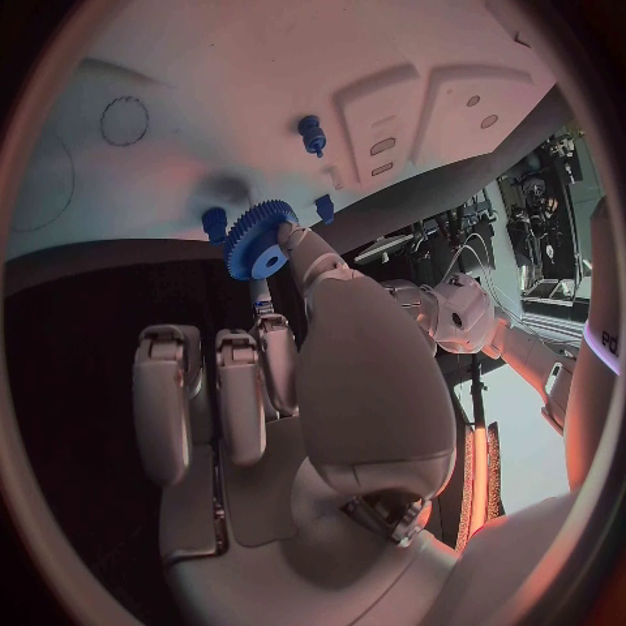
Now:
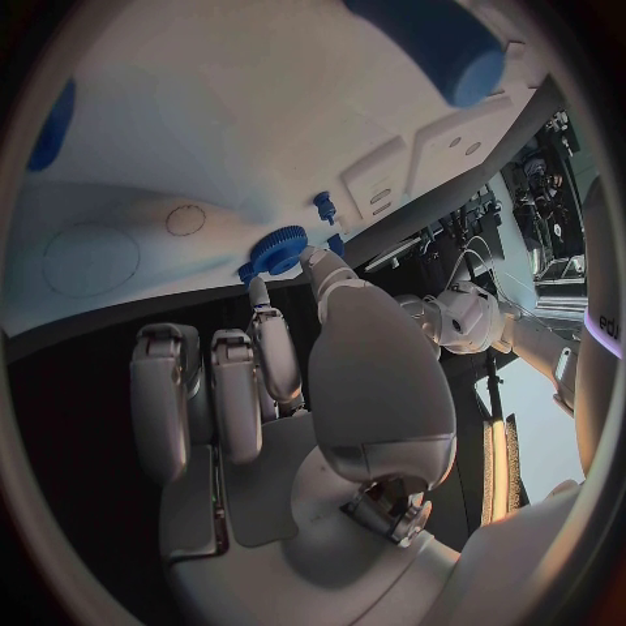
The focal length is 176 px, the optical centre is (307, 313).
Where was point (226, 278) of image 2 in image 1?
[187, 227]
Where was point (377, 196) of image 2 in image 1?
[379, 144]
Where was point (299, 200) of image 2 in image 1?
[280, 119]
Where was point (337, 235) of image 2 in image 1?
[327, 196]
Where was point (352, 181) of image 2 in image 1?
[351, 106]
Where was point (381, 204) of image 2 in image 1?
[382, 161]
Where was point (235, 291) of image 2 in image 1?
[203, 251]
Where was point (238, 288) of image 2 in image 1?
[205, 247]
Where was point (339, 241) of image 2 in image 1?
[330, 206]
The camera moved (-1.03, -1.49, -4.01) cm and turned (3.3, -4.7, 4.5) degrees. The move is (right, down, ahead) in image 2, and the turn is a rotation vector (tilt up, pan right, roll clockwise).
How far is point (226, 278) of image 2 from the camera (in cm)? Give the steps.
In image 1: (187, 227)
Lens distortion: too large to triangulate
Estimated depth ≈ 18.7 cm
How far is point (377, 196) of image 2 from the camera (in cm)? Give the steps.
In image 1: (379, 144)
Lens distortion: too large to triangulate
Estimated depth ≈ 15.4 cm
